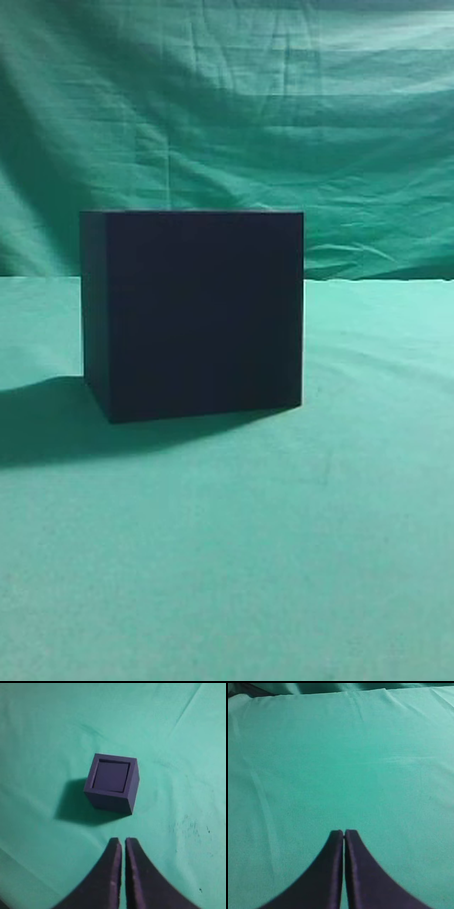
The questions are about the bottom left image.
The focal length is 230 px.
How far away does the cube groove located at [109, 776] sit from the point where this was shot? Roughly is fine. Roughly 41 cm.
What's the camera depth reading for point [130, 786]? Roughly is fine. Roughly 40 cm.
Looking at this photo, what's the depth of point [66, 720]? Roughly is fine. Roughly 59 cm.
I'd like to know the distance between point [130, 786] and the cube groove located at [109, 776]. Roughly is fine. Roughly 4 cm.
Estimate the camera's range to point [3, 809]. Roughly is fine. Roughly 52 cm.
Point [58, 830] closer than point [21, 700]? Yes.
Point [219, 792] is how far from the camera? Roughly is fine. Roughly 45 cm.
